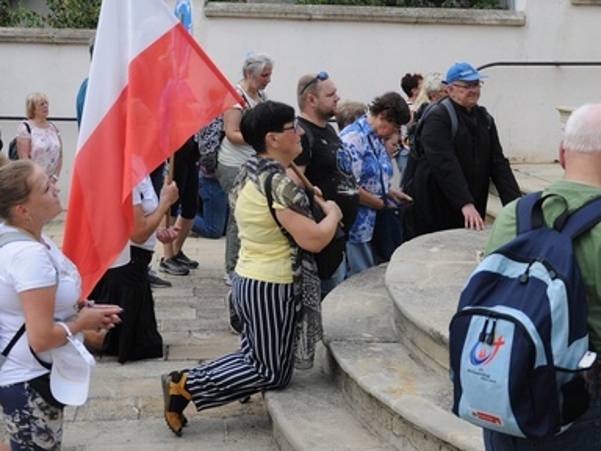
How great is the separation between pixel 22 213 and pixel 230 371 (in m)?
1.51

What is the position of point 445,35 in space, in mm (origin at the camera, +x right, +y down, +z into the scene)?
(1771, -2331, 14343)

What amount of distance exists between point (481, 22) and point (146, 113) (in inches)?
371

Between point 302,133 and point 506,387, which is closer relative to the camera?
point 506,387

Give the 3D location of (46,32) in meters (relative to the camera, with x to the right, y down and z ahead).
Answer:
(-3.09, -2.35, 14.04)

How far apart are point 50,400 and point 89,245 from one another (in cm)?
80

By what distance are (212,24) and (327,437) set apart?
9.16 m

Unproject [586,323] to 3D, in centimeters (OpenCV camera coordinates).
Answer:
(79, 27, 329)

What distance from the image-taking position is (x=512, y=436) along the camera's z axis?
3.43 meters

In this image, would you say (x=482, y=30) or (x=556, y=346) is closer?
(x=556, y=346)

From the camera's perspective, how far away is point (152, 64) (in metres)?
5.68

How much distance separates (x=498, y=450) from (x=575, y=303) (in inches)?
22.3

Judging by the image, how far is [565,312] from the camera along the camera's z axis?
3223 mm

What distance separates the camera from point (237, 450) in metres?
5.85

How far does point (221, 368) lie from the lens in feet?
19.3

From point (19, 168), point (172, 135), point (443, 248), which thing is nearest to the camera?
point (19, 168)

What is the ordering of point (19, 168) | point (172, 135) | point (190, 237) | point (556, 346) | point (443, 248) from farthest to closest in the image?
1. point (190, 237)
2. point (443, 248)
3. point (172, 135)
4. point (19, 168)
5. point (556, 346)

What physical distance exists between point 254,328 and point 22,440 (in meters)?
1.35

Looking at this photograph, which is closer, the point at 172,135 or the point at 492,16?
the point at 172,135

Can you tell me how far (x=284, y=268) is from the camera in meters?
5.81

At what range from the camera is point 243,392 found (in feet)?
19.4

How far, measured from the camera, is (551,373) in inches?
127

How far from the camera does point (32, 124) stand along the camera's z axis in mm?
11445
